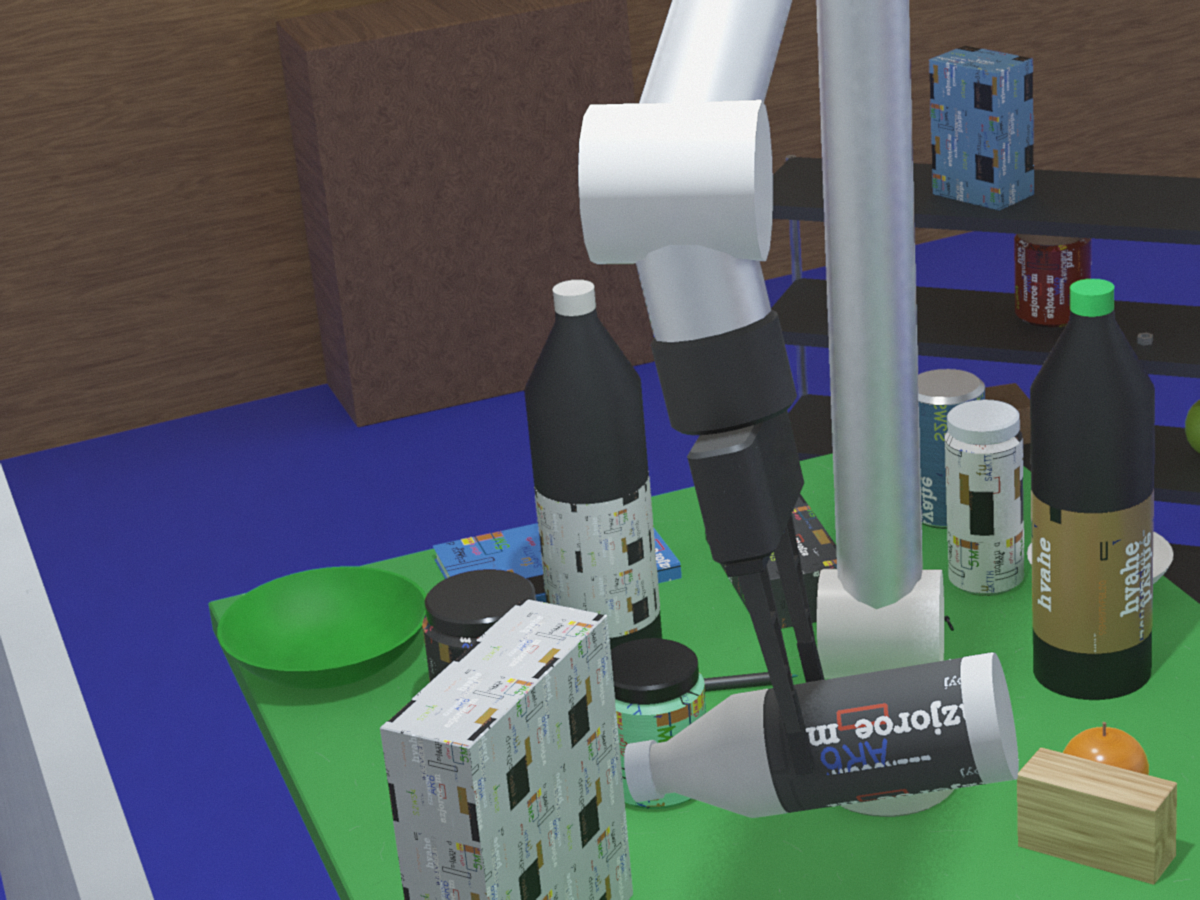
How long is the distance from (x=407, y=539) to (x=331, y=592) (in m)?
1.991

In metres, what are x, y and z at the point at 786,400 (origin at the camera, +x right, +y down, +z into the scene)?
(0.089, -0.024, 1.199)

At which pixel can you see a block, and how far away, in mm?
(1097, 815), 1642 mm

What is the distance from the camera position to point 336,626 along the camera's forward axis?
6.683 ft

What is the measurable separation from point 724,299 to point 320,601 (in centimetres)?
93.6

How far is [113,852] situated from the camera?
76.5cm

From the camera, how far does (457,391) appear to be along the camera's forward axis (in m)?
4.487

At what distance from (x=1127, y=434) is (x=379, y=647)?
622 millimetres

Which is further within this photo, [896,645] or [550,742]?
[896,645]

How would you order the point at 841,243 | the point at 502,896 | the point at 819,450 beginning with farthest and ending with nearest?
the point at 819,450
the point at 841,243
the point at 502,896

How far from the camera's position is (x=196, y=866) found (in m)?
3.243

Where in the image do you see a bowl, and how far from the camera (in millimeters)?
(323, 626), 2037 millimeters

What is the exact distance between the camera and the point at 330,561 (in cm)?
399.1

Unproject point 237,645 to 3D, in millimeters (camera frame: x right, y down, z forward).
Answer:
(-287, 155, 1984)

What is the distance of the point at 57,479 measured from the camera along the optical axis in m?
4.360

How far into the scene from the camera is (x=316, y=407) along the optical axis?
4.548 m

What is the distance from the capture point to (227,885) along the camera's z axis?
10.493 ft

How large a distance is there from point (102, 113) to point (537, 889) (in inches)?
117.31

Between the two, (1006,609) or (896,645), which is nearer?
(896,645)
